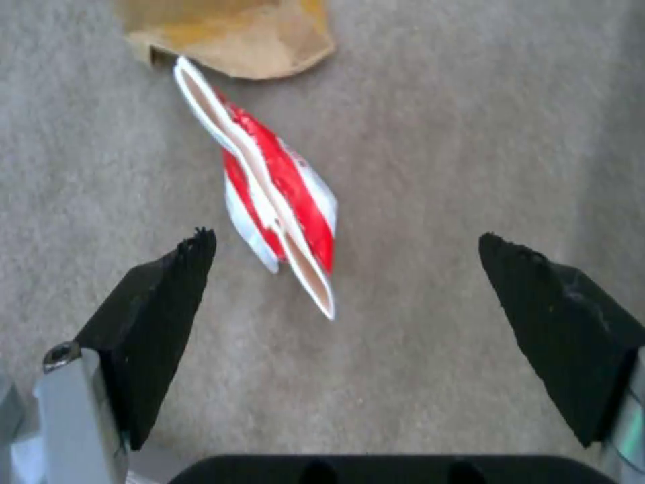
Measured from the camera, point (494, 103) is 305 millimetres away.
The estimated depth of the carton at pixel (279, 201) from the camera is 221 millimetres.
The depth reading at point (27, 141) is 308 millimetres.
